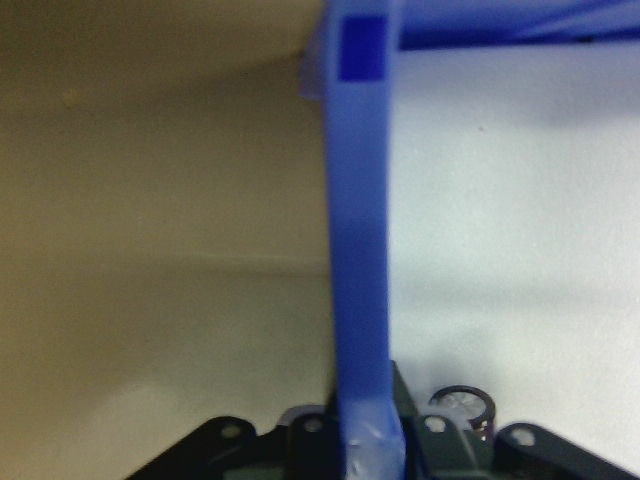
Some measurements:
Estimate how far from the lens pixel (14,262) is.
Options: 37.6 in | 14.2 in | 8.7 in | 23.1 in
8.7 in
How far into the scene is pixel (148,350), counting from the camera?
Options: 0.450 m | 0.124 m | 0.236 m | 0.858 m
0.236 m
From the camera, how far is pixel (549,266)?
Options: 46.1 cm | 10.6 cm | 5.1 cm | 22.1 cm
22.1 cm
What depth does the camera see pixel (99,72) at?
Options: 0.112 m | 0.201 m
0.201 m
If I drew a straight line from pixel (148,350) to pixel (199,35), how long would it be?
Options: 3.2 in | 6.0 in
6.0 in
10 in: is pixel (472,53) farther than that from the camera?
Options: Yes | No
No
